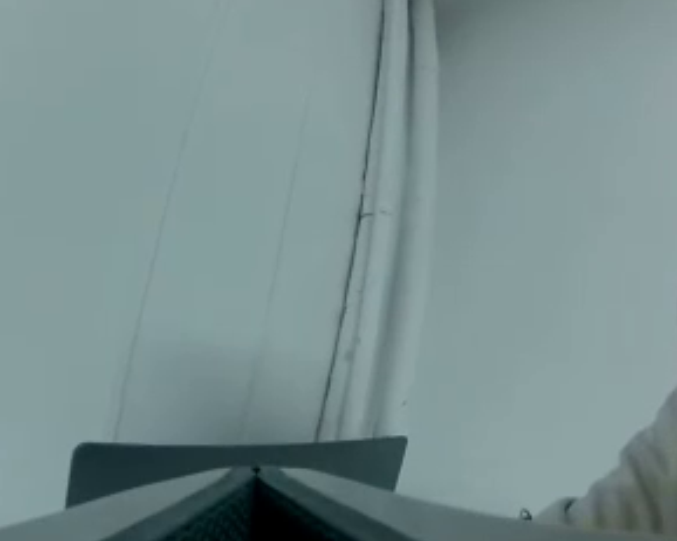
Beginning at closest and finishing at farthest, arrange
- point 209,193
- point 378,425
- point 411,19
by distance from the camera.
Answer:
point 209,193 < point 378,425 < point 411,19

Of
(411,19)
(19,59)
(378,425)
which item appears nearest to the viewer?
(19,59)

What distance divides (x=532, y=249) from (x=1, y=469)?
121.4 centimetres

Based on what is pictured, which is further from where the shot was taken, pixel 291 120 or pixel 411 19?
pixel 411 19

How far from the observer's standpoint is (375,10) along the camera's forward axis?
116.6cm

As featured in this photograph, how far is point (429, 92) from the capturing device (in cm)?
119.3

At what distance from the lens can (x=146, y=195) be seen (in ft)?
1.718

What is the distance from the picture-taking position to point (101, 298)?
0.457 meters

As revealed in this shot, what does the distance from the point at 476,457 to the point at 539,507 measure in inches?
7.75

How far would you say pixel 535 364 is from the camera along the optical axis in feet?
2.771

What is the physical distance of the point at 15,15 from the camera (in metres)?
0.344

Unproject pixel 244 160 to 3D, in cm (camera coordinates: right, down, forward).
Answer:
(-18.2, -22.7, 68.8)

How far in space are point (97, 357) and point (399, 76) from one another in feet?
3.725

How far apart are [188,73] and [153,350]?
522 mm

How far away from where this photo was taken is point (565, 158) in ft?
3.075

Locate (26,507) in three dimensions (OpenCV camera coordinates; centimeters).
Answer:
(-44.9, 35.8, 32.6)

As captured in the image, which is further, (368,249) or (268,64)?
(368,249)

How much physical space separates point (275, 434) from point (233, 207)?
497mm

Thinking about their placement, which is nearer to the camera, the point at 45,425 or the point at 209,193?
the point at 45,425

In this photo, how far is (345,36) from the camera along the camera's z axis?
3.282 feet

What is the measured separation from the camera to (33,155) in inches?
15.06

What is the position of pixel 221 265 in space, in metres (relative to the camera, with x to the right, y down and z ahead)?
(-0.217, -0.011, 0.635)

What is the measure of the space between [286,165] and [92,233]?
45.1cm
